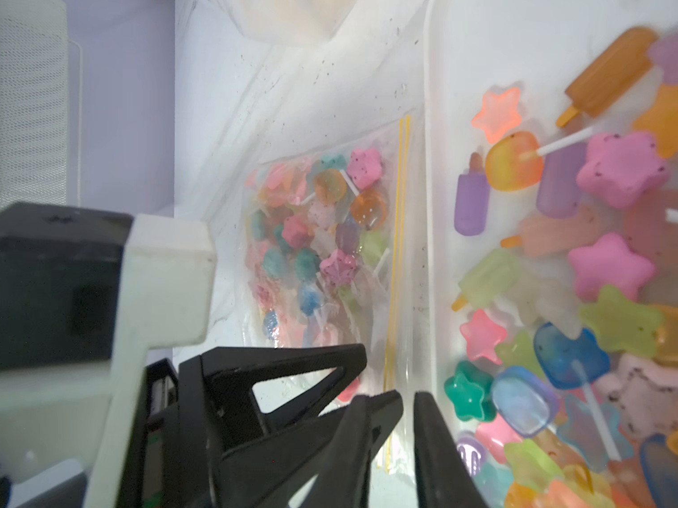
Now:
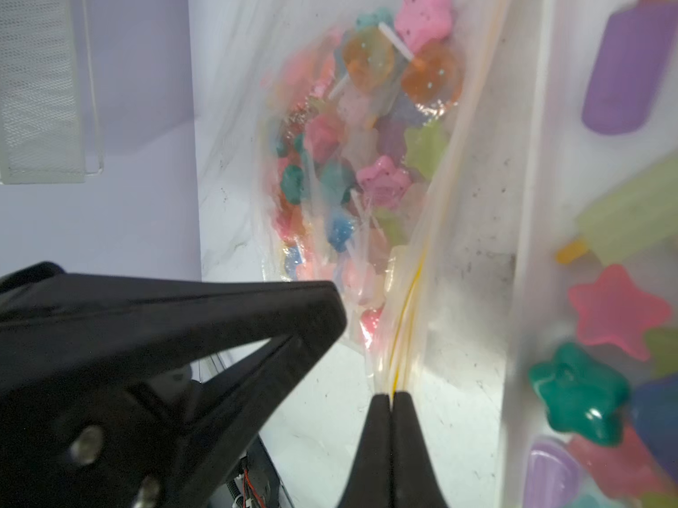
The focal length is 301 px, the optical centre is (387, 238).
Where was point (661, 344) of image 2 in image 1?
[503, 352]
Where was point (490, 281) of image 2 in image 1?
[421, 327]
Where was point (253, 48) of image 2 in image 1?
[238, 155]
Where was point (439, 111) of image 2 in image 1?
[380, 216]
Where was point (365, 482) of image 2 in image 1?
on the gripper
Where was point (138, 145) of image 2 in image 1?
hidden
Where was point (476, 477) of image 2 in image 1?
hidden
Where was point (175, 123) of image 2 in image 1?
[155, 209]
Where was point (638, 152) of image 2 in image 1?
[482, 246]
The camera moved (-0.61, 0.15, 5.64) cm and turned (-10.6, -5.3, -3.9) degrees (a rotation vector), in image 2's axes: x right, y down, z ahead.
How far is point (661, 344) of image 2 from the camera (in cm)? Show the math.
Match in image 1: (503, 352)
Lens distortion: small, but non-square pixels can throw off triangulation
Depth ≈ 7.0 cm
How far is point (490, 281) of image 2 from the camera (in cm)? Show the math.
Match in image 1: (421, 327)
Lens distortion: small
With the camera's turn undone = (421, 327) rotated by (10.6, 5.3, 3.9) degrees = (444, 273)
Shift in x = 444 − 490 = -46 px
Pixels from centre = 444 − 387 = 57 px
Depth = (focal length × move right − pixels from centre × move ahead) / shift = (301 × (-0.61) − 57 × 5.64) / (-46) = (-183.61 − 321.48) / (-46) = -505.09 / (-46) = 11.0 cm
